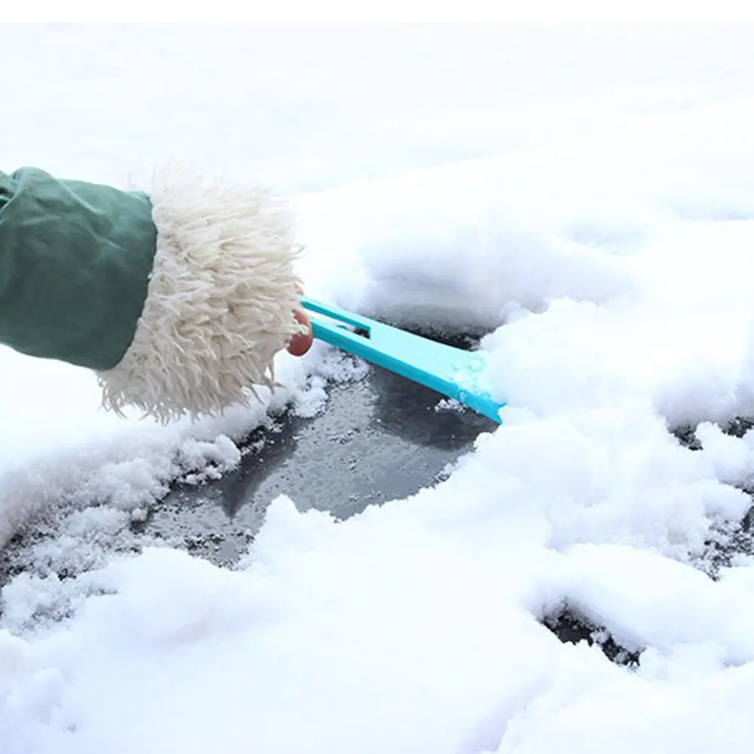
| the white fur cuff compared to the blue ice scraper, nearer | The white fur cuff. |
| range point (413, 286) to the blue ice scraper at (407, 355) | 13.3 cm. |
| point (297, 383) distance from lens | 114.5 cm. |
